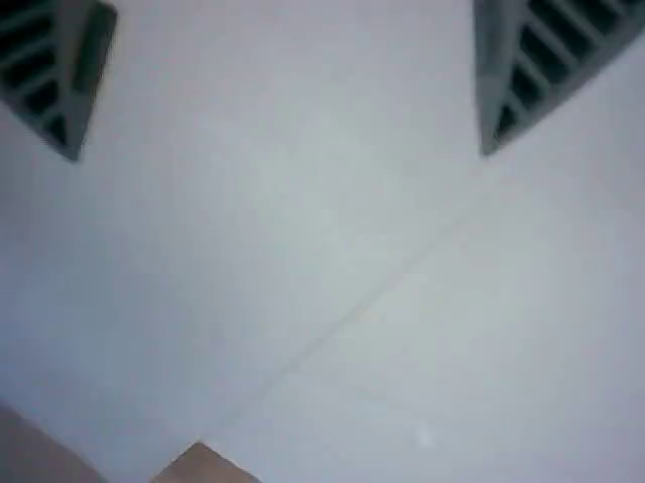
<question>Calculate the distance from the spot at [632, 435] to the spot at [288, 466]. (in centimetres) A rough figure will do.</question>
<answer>It's about 18 cm.</answer>
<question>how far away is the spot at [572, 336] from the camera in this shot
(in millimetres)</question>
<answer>Roughly 233 mm.</answer>
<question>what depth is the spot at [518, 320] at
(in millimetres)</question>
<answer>The spot at [518, 320] sits about 227 mm away.</answer>
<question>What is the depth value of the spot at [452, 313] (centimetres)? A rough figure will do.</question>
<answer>That's 22 cm.</answer>
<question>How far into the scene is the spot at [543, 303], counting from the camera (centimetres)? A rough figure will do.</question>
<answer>About 23 cm from the camera.</answer>
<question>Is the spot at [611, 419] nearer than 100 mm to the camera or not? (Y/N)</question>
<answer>N</answer>
